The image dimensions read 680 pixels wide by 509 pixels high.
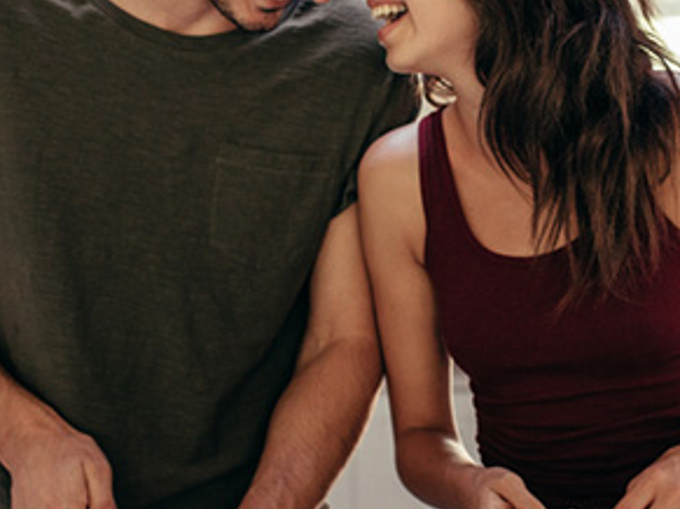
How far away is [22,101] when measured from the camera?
4.91 feet

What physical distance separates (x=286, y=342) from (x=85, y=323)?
8.5 inches

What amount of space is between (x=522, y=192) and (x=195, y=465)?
45cm

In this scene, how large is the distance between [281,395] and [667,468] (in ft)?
1.73

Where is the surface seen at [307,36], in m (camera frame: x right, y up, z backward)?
(-0.03, 0.24, -1.56)

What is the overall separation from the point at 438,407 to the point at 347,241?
21 cm

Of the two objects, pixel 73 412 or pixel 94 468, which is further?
pixel 73 412

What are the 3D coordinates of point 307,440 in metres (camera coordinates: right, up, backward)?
(-0.03, -0.19, -1.45)

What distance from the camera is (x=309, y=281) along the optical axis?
5.12 feet

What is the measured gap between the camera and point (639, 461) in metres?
1.37

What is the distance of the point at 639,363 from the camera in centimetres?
137

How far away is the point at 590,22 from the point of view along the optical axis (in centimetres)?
140

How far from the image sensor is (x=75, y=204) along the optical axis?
1.50 meters

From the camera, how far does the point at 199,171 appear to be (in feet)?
4.95

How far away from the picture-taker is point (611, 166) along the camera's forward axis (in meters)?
1.36

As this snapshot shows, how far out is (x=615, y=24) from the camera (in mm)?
1402

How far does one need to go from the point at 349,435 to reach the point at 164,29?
1.56 ft

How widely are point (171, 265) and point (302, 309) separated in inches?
6.1

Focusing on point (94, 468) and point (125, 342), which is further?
point (125, 342)

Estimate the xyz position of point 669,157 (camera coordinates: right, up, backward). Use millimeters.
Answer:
(322, 95, -1352)
